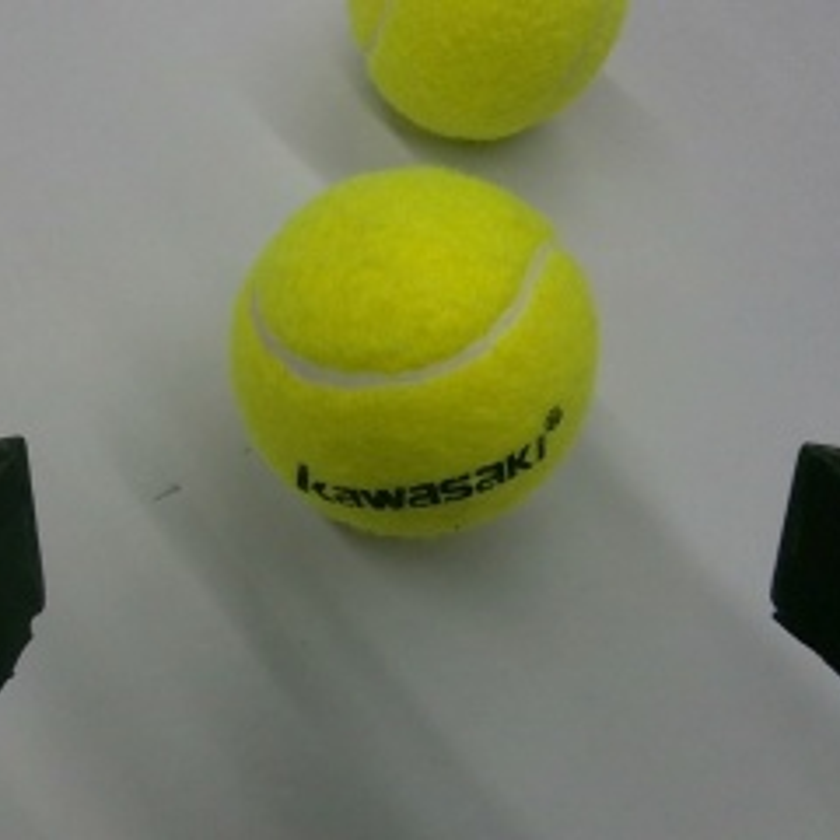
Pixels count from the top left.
Need depth of the tennis ball at pixel (x=411, y=337) from the camera. I need it in cm. Answer in a sentence.

The tennis ball at pixel (x=411, y=337) sits about 11.0 cm away.

Judging by the image, how wide do you think the tennis ball at pixel (x=411, y=337) is? I need it in cm. Answer in a sentence.

I'd say 6.0 cm.

